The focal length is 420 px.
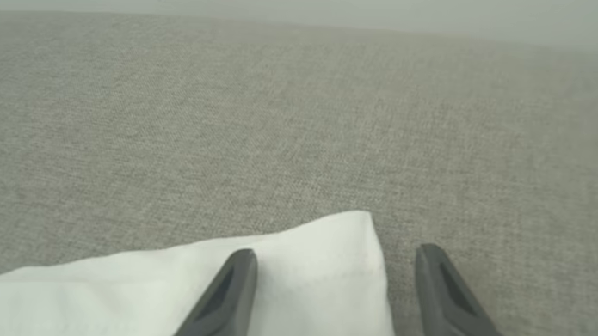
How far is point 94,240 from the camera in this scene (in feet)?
0.45

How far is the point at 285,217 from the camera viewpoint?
128 mm

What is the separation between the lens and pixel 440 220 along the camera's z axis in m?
0.12

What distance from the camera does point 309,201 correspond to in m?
0.13

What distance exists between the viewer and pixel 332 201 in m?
0.13

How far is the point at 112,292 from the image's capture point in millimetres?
117

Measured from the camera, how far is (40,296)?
118 millimetres

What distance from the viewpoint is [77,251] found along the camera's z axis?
134mm
